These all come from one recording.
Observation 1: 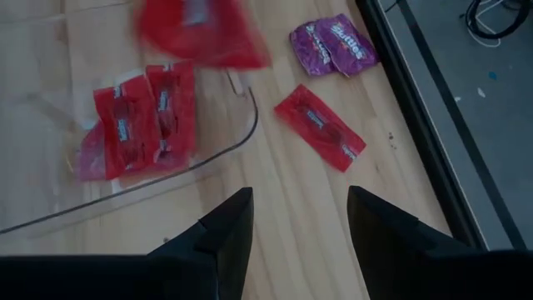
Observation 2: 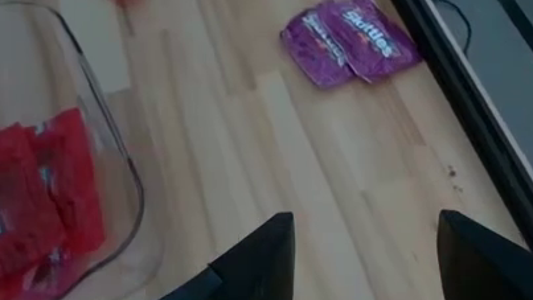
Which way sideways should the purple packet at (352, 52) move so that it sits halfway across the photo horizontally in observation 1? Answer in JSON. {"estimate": "left"}
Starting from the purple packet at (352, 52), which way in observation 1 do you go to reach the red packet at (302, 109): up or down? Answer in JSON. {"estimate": "down"}
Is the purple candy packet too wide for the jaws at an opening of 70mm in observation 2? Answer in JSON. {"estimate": false}
